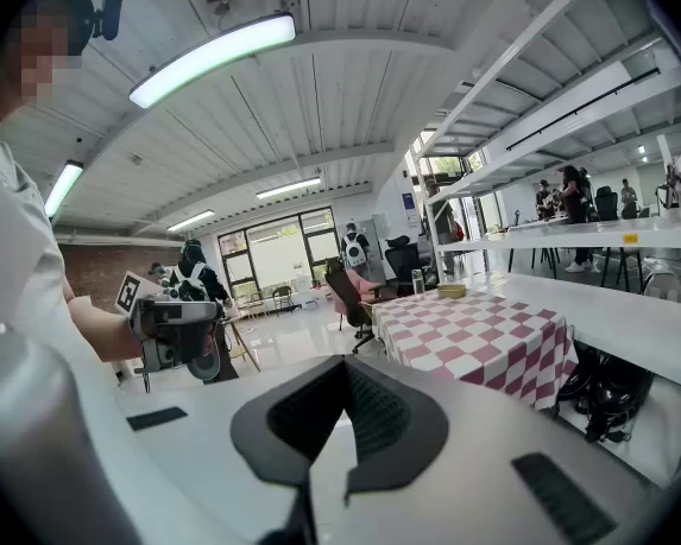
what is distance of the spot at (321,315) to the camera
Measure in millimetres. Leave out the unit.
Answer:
3897
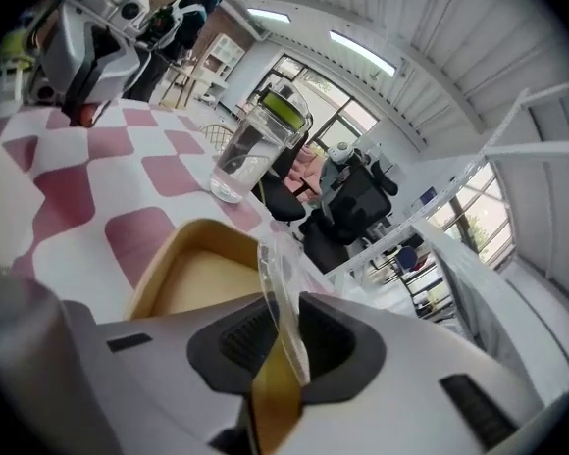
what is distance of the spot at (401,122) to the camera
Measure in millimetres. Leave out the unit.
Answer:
2328
